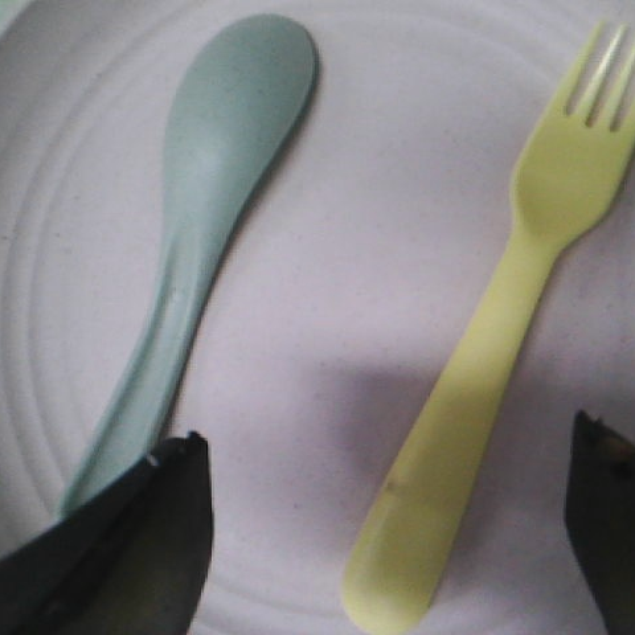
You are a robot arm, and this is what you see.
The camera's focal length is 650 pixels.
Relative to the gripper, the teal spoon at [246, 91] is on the left.
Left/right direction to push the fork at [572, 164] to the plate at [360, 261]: left.
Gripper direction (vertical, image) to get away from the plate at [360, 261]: down.
